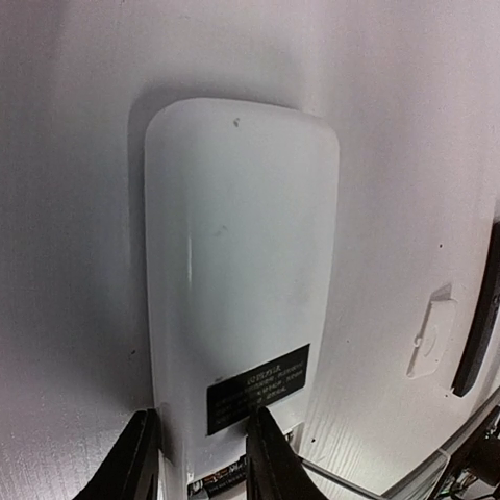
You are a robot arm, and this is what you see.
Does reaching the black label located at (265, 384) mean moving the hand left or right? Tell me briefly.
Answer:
The black label located at (265, 384)? right.
